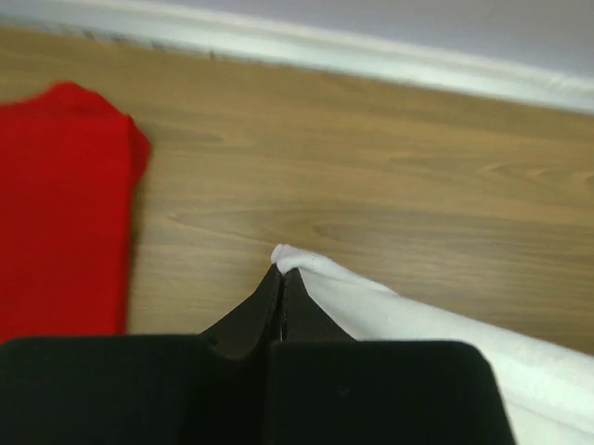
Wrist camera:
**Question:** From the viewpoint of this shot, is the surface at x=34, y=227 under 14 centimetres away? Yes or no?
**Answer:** no

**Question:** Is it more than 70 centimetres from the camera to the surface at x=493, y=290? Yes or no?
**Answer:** no

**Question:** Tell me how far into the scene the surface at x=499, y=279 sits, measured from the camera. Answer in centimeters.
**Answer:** In camera coordinates, the surface at x=499, y=279 has a depth of 32 centimetres.

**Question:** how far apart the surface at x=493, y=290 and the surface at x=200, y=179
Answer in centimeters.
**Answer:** From the surface at x=493, y=290 to the surface at x=200, y=179 it is 27 centimetres.

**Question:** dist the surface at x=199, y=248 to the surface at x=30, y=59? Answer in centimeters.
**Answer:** The distance from the surface at x=199, y=248 to the surface at x=30, y=59 is 22 centimetres.

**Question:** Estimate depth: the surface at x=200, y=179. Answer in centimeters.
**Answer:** Measured from the camera, the surface at x=200, y=179 is 31 centimetres away.

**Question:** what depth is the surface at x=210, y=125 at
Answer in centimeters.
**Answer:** In camera coordinates, the surface at x=210, y=125 has a depth of 31 centimetres.

